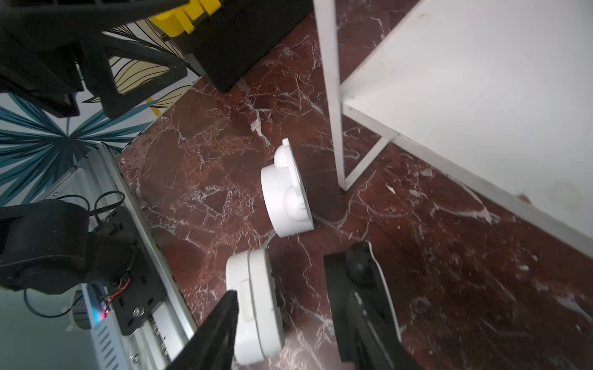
Question: What distance is pixel x=481, y=55 from the camera at, in centimetres? Reply in plain English.
Answer: Its depth is about 13.3 cm.

Question: Find the real distance, not the image one, between pixel x=242, y=318 and pixel x=526, y=44. Use centimetres. Reply in plain English.
Answer: My estimate is 26.8 cm.

Question: Camera distance of pixel x=242, y=318, in centimetres? Reply in plain English.
Answer: 17.6 cm.

Question: What is the depth value of pixel x=458, y=243, in centimetres? Reply in plain English.
Answer: About 23.5 cm.

Question: How far is it from pixel x=458, y=243 over to pixel x=535, y=264, in centimetres? Reply in plain English.
Answer: That's roughly 6.5 cm.

